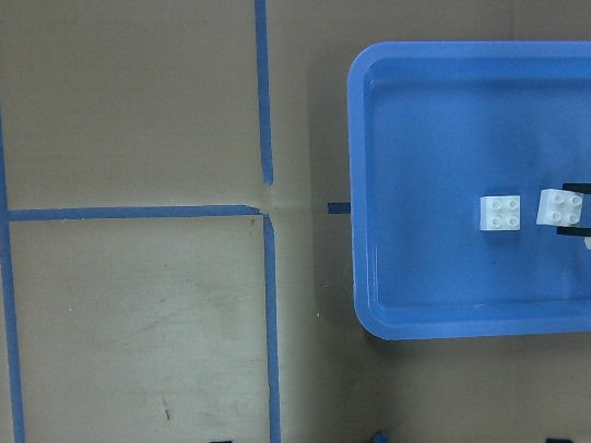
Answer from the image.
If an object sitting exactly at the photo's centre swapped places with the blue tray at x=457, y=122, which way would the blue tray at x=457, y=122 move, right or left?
left
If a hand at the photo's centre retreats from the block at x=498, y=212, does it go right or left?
left
